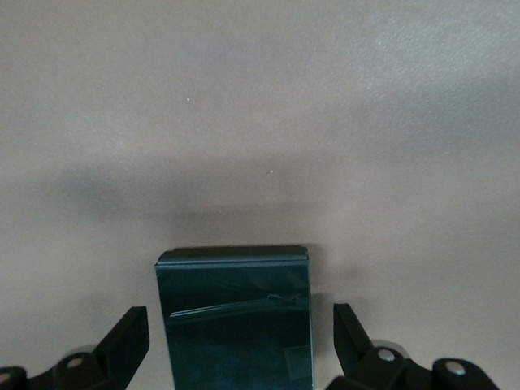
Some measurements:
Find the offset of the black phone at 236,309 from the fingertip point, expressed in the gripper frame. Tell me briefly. To get to the black phone at 236,309: 1mm left, 13mm up and 24mm back.
